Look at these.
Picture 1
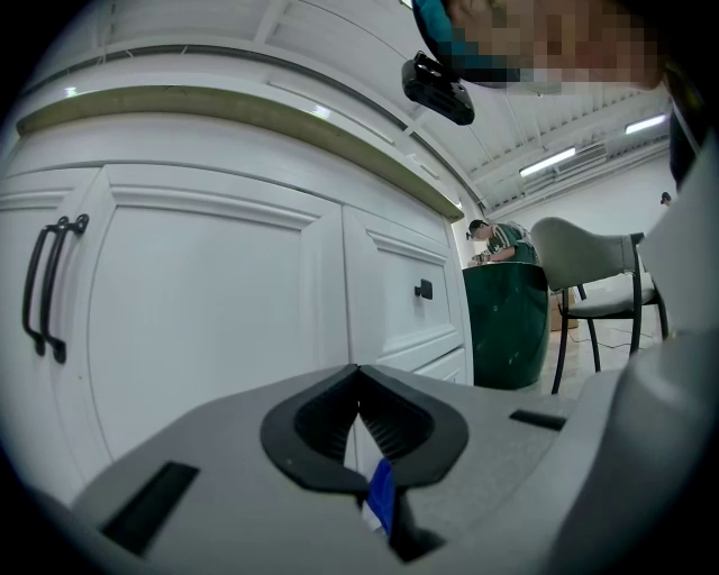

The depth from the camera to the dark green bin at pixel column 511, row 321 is 650 mm.
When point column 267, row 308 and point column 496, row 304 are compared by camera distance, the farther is point column 496, row 304.
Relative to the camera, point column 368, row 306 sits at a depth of 199 mm.
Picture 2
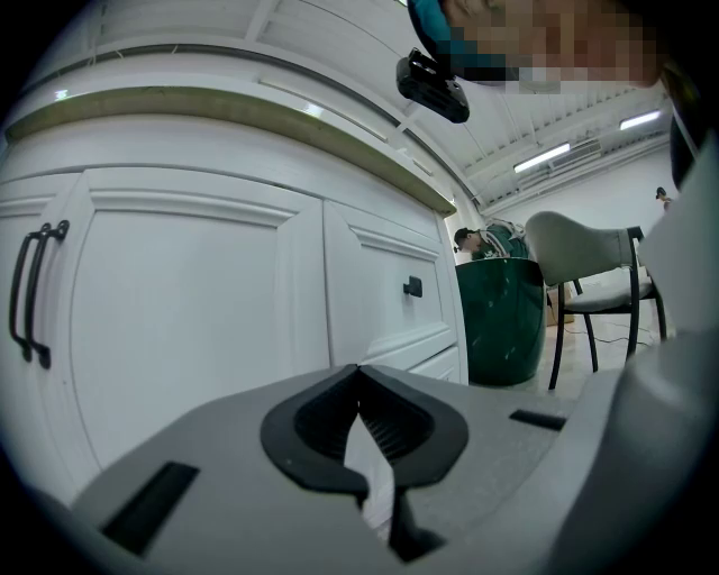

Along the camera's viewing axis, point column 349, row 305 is 186 mm out.
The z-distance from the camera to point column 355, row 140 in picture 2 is 204 mm.
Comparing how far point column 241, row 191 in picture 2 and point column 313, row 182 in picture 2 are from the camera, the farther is point column 313, row 182 in picture 2.
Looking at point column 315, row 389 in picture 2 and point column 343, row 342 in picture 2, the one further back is point column 343, row 342 in picture 2.
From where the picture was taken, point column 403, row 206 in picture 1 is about 293 mm away.
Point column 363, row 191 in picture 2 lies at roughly 242 mm from the camera.
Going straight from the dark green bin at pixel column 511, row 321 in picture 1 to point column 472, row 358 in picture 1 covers 548 mm.
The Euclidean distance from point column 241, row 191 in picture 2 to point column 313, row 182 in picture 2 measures 90 mm.
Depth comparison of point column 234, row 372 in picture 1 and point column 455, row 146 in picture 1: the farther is point column 455, row 146 in picture 1.
